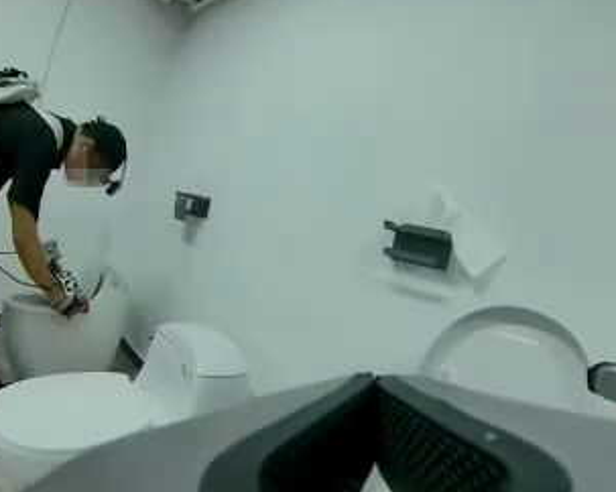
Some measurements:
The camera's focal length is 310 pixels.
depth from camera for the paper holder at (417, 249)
80.3cm
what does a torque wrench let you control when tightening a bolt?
how much turning force you apply
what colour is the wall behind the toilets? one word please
white
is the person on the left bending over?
yes, they're leaning forward
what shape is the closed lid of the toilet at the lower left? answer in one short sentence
it's a rounded oval.
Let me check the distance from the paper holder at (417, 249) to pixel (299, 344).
53.0cm
